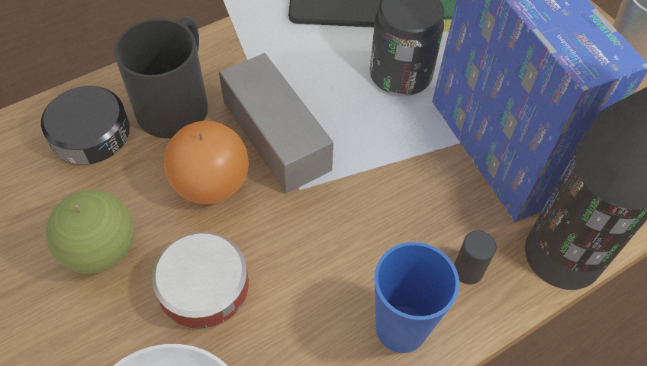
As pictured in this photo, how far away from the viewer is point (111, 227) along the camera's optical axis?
60.2cm

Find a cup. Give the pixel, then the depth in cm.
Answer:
(413, 293), 60.6 cm

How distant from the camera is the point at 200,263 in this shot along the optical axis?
2.012 feet

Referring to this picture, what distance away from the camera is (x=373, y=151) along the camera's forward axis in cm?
72.7

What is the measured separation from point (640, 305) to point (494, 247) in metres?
0.864

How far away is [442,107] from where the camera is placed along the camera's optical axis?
2.448 feet

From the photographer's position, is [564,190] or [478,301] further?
[478,301]

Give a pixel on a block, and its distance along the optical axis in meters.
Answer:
[277, 122], 0.679 meters

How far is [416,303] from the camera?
615 millimetres

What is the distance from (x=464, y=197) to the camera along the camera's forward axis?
27.49 inches

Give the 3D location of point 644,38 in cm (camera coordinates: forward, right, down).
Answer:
(72.0, 34.1, -15.4)

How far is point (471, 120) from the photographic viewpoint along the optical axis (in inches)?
27.30

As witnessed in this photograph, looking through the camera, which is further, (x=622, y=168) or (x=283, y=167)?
(x=283, y=167)

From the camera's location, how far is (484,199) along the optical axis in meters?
0.698

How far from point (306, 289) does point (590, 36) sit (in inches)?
13.05

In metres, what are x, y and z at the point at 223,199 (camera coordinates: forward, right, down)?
(0.663, -0.098, 0.016)

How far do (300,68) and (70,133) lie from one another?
0.264 metres

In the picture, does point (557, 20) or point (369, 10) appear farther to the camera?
point (369, 10)

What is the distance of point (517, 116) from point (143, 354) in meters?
0.386
